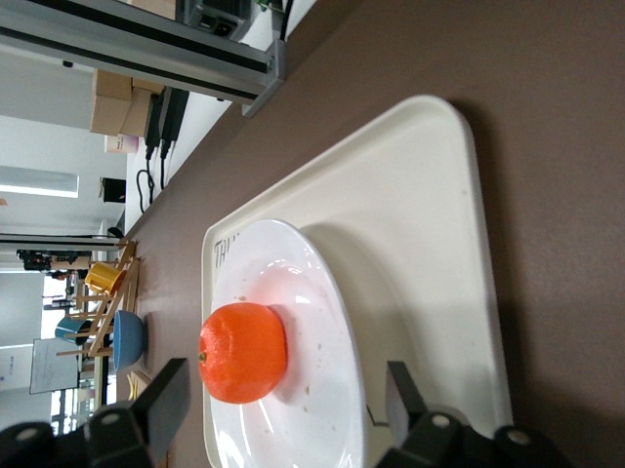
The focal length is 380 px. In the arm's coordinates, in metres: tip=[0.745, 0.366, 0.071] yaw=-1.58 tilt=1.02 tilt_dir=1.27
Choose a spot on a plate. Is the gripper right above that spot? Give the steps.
Plate: at (309, 424)
Where the gripper would land: (355, 362)
Gap right in the picture ≈ -0.093 m
Gap up in the picture ≈ -0.061 m
Picture right, in the arm's axes = (cos(yaw), sin(yaw)) = (cos(-1.58), sin(-1.58)) = (-0.009, -1.000)
Picture up, in the arm's axes = (-sin(yaw), cos(yaw)) = (1.000, -0.009)
Move = gap right * picture right + gap up * picture up = -0.093 * (-0.009, -1.000) + (-0.061) * (1.000, -0.009) = (-0.060, 0.094) m
New position = tip + move = (0.745, 0.366) + (-0.060, 0.094) = (0.685, 0.460) m
Length of the move = sqrt((-0.060)^2 + 0.094^2) = 0.112 m
Lined up (within 0.02 m)? 0.112 >= 0.02, so no
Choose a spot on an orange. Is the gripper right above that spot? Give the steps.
Orange: at (241, 365)
Where the gripper would land: (355, 362)
Gap right in the picture ≈ -0.109 m
Gap up in the picture ≈ -0.017 m
Picture right, in the arm's axes = (cos(yaw), sin(yaw)) = (cos(-1.58), sin(-1.58)) = (-0.009, -1.000)
Picture up, in the arm's axes = (-sin(yaw), cos(yaw)) = (1.000, -0.009)
Move = gap right * picture right + gap up * picture up = -0.109 * (-0.009, -1.000) + (-0.017) * (1.000, -0.009) = (-0.016, 0.109) m
New position = tip + move = (0.745, 0.366) + (-0.016, 0.109) = (0.729, 0.475) m
Length of the move = sqrt((-0.016)^2 + 0.109^2) = 0.110 m
Lined up (within 0.02 m)? 0.110 >= 0.02, so no
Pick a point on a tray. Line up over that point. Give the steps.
Tray: at (387, 204)
Where the gripper would land: (355, 362)
Gap right in the picture ≈ -0.004 m
Gap up in the picture ≈ 0.083 m
Picture right, in the arm's axes = (cos(yaw), sin(yaw)) = (cos(-1.58), sin(-1.58)) = (-0.009, -1.000)
Picture up, in the arm's axes = (-sin(yaw), cos(yaw)) = (1.000, -0.009)
Move = gap right * picture right + gap up * picture up = -0.004 * (-0.009, -1.000) + 0.083 * (1.000, -0.009) = (0.083, 0.003) m
New position = tip + move = (0.745, 0.366) + (0.083, 0.003) = (0.828, 0.369) m
Length of the move = sqrt(0.083^2 + 0.003^2) = 0.083 m
Already lined up (within 0.02 m)? 0.083 >= 0.02, so no
